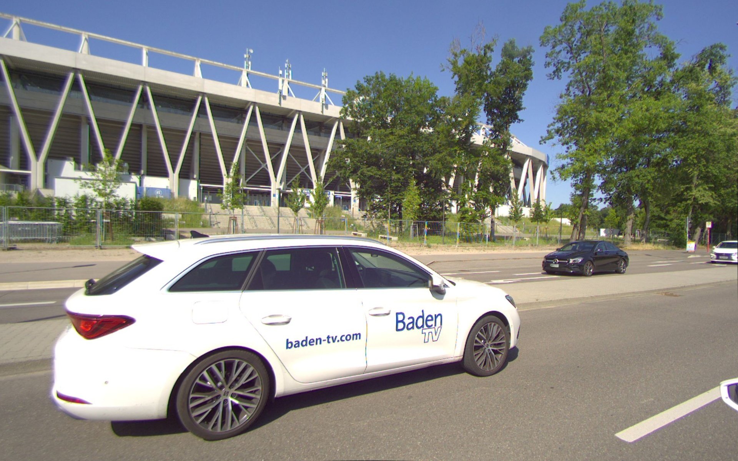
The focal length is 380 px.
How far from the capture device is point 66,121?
60039 millimetres

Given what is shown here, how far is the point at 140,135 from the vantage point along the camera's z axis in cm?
6277

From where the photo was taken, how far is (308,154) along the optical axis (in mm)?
69588

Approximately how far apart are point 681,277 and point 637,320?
25.8ft

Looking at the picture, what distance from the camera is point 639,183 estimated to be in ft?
127

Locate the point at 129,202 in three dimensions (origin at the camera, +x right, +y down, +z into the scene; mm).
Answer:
(-16203, -2008, 25336)

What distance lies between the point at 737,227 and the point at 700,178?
4063 cm

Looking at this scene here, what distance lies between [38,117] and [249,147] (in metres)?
31.2

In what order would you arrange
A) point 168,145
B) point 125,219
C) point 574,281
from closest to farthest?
point 574,281, point 125,219, point 168,145

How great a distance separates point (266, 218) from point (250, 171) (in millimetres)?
20349

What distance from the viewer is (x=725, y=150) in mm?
43028

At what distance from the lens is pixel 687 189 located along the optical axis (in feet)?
145

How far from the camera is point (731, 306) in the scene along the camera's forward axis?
8023mm

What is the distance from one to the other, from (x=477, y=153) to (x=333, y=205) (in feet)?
115

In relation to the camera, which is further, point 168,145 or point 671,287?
point 168,145

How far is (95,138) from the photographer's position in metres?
63.9

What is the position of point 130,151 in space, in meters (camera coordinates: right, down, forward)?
(-43.71, -14.19, 68.61)

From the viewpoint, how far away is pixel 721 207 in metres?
56.5

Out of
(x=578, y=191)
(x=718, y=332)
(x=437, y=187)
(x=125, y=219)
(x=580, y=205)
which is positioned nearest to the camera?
(x=718, y=332)

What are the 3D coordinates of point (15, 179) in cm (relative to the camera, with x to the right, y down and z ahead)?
(-5185, -750, 5504)

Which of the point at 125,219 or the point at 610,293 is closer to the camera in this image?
the point at 610,293

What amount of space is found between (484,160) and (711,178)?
3392 centimetres

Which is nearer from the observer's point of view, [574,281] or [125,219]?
[574,281]
